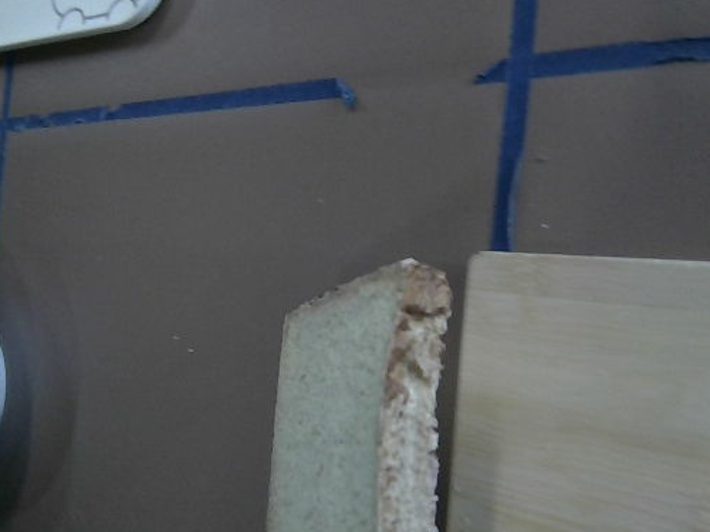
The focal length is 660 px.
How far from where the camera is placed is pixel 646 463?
0.22 meters

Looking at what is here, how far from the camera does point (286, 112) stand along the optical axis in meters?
0.34

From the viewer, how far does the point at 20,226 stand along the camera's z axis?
0.46 metres

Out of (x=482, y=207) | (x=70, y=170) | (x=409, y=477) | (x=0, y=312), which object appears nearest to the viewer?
(x=409, y=477)

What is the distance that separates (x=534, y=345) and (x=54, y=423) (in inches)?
12.84

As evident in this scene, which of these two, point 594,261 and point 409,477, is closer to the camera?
point 409,477

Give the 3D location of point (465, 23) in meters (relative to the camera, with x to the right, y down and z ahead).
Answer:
(0.047, -0.104, 0.286)

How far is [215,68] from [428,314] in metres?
0.26

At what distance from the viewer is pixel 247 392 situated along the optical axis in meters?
0.34

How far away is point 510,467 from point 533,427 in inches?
0.69

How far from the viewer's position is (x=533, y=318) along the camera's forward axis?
0.24 metres

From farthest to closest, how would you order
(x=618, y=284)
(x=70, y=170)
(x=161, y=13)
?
(x=70, y=170) → (x=161, y=13) → (x=618, y=284)

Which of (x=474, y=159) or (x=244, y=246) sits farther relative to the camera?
(x=244, y=246)

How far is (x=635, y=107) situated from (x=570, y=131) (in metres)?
0.02

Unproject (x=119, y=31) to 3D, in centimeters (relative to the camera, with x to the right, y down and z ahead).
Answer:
(-15.0, -15.0, 41.9)

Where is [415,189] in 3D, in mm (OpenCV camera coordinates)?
(27, -34, 292)

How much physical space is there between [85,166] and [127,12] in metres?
0.10

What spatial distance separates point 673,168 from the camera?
0.23m

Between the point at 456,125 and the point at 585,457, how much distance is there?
0.469 ft

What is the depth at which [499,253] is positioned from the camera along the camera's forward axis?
253mm

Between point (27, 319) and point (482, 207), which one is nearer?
point (482, 207)

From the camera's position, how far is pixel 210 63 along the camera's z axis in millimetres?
371

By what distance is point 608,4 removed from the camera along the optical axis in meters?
0.25
